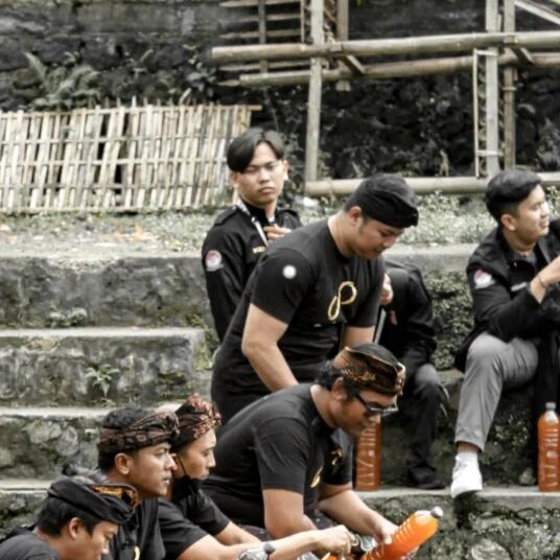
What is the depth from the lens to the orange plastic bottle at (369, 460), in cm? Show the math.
Opposite edges: (370, 424), (369, 491)
Physical size across the line of sight ≈ 35.0 cm
Apparent size = √((370 − 369)² + (491 − 424)²) = 67 px
Focal length ≈ 3580 px
Distance = focal length × physical size / apparent size = 3580 × 35.0 / 67 = 1870.1 cm
